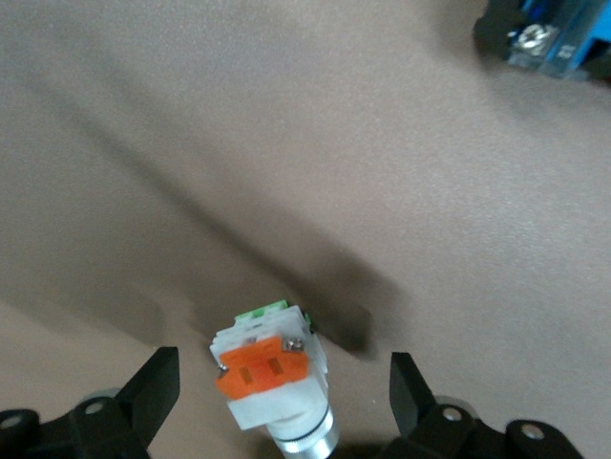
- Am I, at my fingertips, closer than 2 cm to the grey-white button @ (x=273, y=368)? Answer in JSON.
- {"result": false}
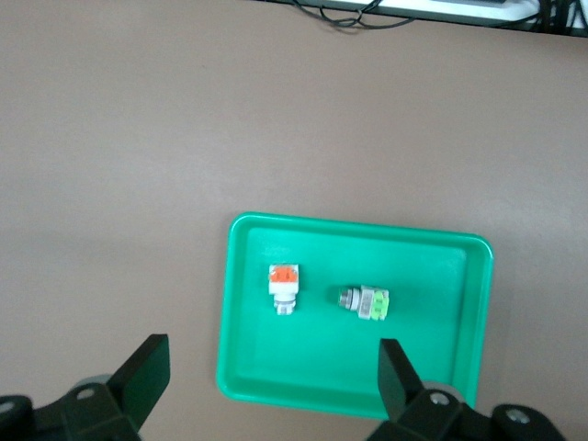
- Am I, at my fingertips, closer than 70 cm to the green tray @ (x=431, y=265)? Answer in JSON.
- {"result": true}
